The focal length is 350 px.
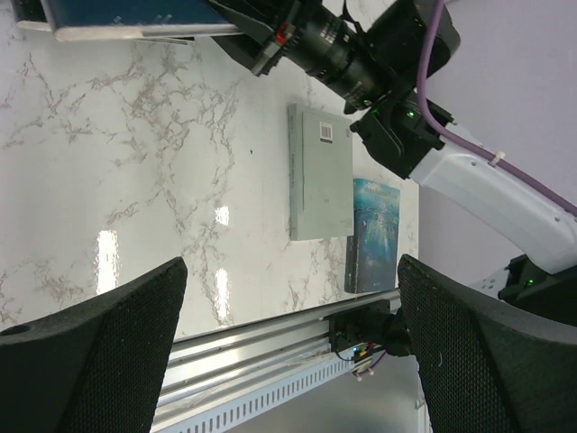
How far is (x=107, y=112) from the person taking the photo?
37.5 centimetres

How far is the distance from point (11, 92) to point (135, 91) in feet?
0.375

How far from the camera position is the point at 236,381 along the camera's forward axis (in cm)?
49.1

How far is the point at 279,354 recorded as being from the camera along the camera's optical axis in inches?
21.65

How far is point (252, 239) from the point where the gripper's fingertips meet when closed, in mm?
372

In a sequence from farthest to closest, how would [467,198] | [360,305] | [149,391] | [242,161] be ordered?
[360,305] > [242,161] > [467,198] > [149,391]

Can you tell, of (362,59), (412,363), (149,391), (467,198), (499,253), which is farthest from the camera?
(412,363)

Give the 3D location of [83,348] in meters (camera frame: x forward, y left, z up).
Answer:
(0.077, 0.046, -0.029)

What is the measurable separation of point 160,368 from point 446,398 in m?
0.091

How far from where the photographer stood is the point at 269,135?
538mm

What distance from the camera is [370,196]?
2.247 feet

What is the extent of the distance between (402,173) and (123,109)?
311mm

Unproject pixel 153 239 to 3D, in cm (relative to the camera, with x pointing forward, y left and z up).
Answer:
(41.2, 16.4, -2.5)

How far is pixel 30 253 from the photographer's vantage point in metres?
0.328

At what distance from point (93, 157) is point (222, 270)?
8.20 inches

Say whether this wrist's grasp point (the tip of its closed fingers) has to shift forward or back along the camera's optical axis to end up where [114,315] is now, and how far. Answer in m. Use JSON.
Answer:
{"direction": "back", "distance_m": 0.059}

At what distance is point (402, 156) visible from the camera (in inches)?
13.90

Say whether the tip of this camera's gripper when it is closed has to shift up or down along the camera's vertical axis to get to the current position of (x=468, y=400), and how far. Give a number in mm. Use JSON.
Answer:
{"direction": "down", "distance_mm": 27}

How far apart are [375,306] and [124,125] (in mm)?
566

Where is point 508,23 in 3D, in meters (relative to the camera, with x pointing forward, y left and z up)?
(0.786, -0.484, 0.436)

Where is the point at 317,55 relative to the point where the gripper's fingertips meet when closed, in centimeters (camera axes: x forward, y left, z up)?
(17.4, -2.4, 16.8)

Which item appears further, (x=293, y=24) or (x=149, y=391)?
(x=293, y=24)

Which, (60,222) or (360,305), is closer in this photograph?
(60,222)

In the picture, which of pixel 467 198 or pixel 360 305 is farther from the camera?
pixel 360 305

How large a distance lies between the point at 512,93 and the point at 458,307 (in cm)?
87.6

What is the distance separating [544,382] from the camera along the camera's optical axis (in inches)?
2.36

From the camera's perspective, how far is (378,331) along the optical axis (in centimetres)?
64.5
